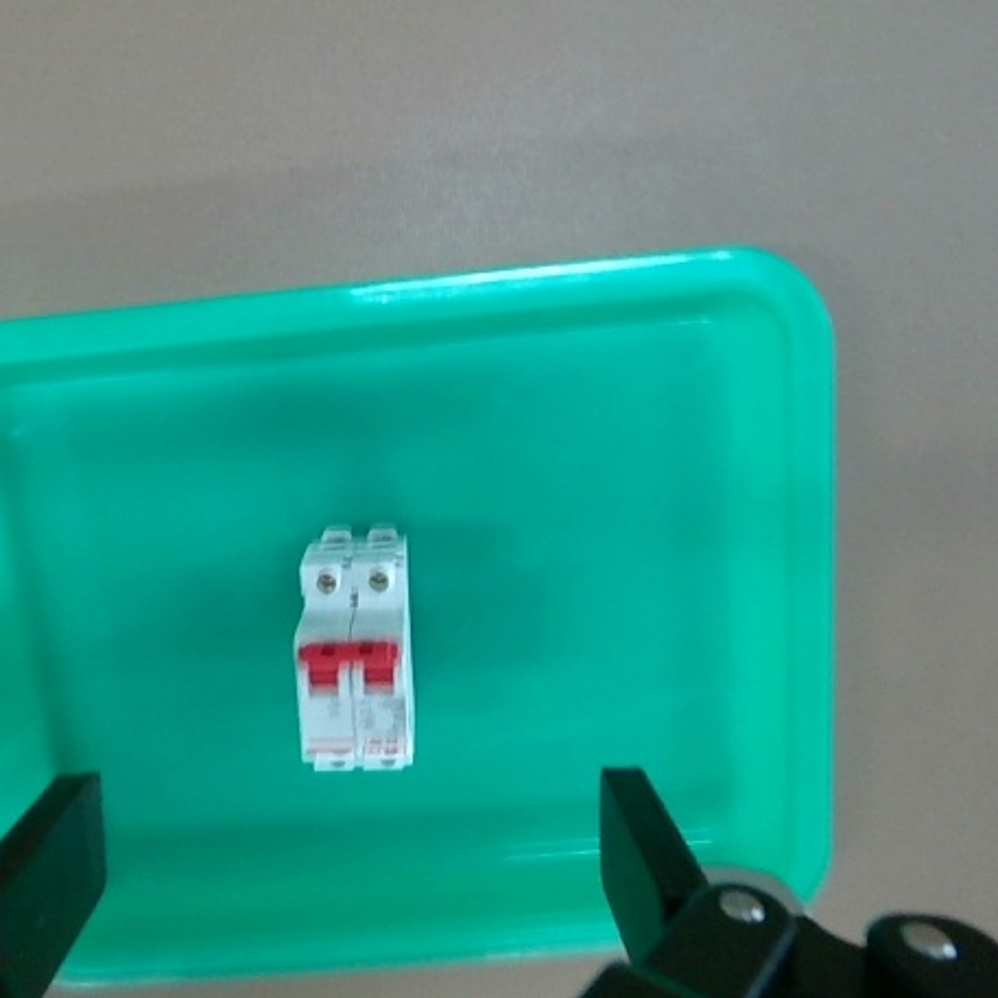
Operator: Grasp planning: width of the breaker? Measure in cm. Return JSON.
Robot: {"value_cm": 3.6}
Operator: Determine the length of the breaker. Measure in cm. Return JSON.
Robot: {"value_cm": 8.4}
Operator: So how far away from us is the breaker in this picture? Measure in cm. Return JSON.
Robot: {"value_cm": 27.3}
